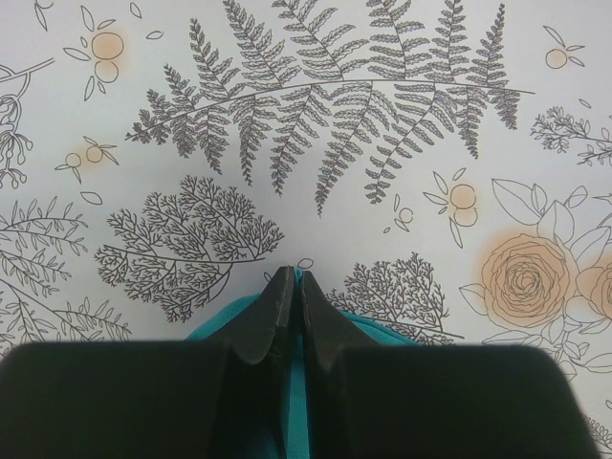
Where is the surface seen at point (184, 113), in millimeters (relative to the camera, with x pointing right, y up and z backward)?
(-46, 48, -149)

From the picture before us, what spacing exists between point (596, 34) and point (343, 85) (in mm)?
102

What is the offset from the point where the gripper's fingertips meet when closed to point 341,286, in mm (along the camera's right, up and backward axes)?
(19, -4, -3)

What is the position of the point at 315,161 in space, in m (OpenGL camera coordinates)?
(0.007, 0.029, -0.150)

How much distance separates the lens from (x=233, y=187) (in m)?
0.151

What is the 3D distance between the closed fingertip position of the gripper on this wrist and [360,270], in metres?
0.027

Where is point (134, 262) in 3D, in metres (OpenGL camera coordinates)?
(-0.067, -0.012, -0.153)

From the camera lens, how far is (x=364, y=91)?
149 millimetres

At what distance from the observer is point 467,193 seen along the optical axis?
5.94 inches

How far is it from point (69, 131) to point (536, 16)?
0.193 meters

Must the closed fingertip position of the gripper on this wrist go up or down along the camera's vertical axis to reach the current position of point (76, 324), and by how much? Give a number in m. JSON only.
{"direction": "down", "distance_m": 0.020}

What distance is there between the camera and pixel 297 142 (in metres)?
0.150

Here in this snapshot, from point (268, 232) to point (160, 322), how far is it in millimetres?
58

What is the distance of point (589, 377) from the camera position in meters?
0.155

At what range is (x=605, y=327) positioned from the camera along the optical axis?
0.504ft

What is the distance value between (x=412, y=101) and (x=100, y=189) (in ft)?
0.428

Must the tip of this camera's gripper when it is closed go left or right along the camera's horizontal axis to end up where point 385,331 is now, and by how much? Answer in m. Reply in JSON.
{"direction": "right", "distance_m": 0.037}

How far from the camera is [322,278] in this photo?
0.501 feet

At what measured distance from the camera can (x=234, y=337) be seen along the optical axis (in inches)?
3.22

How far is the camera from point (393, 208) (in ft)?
0.496

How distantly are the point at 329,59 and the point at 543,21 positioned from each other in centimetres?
8.7

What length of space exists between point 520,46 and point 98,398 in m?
0.181
